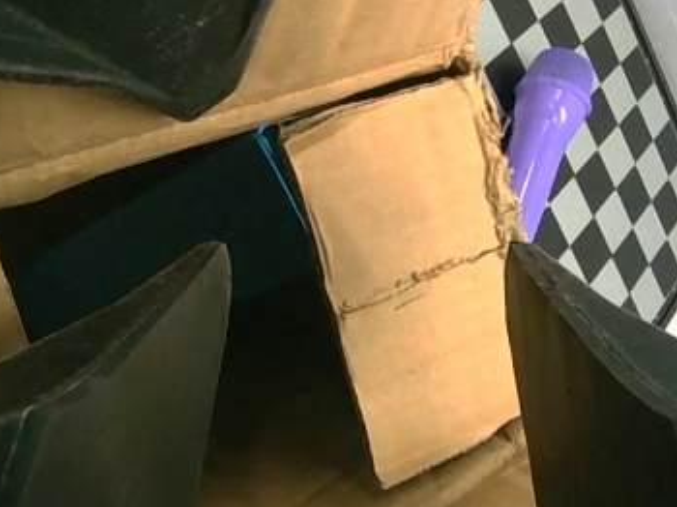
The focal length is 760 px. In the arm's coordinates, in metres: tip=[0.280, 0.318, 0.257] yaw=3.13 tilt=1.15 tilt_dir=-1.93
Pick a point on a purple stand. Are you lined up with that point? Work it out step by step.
Purple stand: at (556, 88)
Going straight down, the gripper lands at: (253, 261)
Offset right in the picture ≈ 0.281 m
Offset up in the picture ≈ 0.115 m
Picture right, in the arm's axes = (cos(yaw), sin(yaw)) = (cos(3.13), sin(3.13)) = (-1.000, 0.012)
Picture up, in the arm's axes = (-sin(yaw), cos(yaw)) = (-0.012, -1.000)
Move = offset right × picture right + offset up × picture up = 0.281 × (-1.000, 0.012) + 0.115 × (-0.012, -1.000) = (-0.282, -0.112) m
New position = tip + move = (0.280, 0.318) + (-0.282, -0.112) = (-0.002, 0.206) m
Distance to move = √((-0.282)² + (-0.112)²) = 0.303 m
Lined up (within 0.02 m)? 0.303 ≥ 0.02, so no
